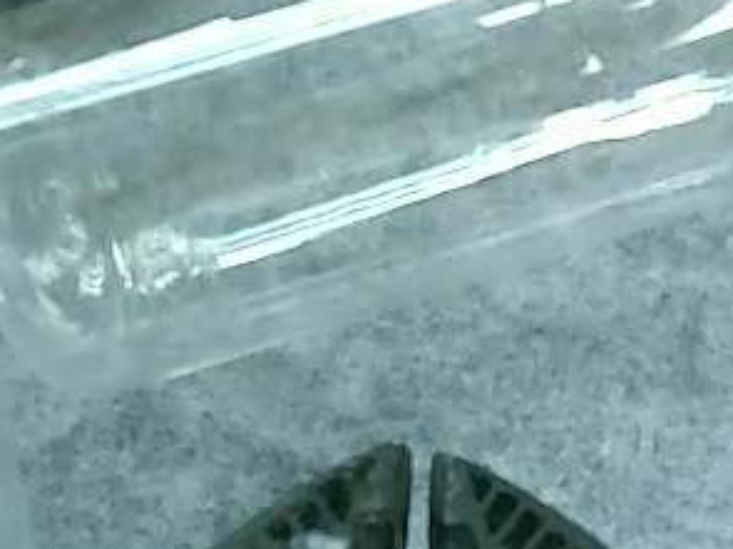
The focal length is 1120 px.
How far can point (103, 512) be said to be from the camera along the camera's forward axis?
0.143 m

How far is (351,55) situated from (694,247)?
0.050 m

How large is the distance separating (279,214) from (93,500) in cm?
4.2

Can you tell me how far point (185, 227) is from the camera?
0.477ft

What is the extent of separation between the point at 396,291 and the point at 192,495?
0.035m

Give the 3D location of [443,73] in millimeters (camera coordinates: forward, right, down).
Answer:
(142, 10, -26)

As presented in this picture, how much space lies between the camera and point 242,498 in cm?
14.0

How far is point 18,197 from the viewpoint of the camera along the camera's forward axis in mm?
149

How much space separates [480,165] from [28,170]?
0.190 feet

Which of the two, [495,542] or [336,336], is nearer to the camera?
[495,542]

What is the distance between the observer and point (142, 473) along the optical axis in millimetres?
142

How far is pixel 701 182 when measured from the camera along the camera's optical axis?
13.6 centimetres

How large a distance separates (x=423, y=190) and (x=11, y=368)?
0.056m

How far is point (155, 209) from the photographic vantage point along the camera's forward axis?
0.480 feet

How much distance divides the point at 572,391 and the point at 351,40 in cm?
5.3

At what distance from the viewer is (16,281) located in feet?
0.486

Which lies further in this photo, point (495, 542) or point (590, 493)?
point (590, 493)

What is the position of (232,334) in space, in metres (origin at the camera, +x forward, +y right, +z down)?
(0.143, -0.017, 0.007)

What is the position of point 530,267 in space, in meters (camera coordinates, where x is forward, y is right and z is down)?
(0.138, 0.020, -0.001)

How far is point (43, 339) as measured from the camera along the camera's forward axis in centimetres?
14.7
